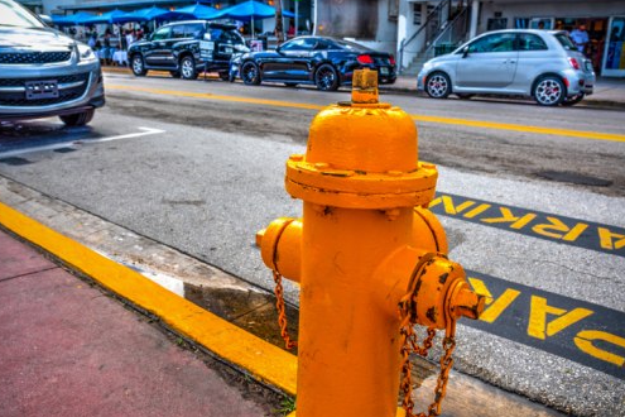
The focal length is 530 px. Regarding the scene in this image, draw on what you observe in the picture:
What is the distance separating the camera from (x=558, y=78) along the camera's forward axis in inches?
439

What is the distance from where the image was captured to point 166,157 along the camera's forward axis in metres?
5.83

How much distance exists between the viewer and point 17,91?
5.74 m

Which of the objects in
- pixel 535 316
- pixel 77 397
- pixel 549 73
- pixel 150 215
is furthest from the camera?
pixel 549 73

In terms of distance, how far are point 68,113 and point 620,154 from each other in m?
6.65

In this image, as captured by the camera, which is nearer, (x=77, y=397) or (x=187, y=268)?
(x=77, y=397)

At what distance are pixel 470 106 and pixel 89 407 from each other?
10.4m

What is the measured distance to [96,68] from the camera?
21.7 feet

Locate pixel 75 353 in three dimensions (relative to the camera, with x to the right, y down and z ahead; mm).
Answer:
(-966, 587, 2157)

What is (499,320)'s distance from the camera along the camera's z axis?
2.57m

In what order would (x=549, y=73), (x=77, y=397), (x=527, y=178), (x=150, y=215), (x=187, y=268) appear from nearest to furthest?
(x=77, y=397)
(x=187, y=268)
(x=150, y=215)
(x=527, y=178)
(x=549, y=73)

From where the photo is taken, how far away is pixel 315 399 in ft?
4.23

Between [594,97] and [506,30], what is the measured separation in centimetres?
313

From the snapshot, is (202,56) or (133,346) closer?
(133,346)

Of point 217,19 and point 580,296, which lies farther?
point 217,19

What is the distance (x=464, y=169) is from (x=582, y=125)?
424 centimetres

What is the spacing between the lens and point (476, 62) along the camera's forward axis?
1210 cm

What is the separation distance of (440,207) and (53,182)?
11.4 feet

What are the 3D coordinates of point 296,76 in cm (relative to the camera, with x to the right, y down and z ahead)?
(-47, -373, 1477)

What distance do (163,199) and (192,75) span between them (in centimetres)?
1449

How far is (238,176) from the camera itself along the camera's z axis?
16.6 feet

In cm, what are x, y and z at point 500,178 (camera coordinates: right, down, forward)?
(180, -29, 509)

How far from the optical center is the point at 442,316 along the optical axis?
107cm
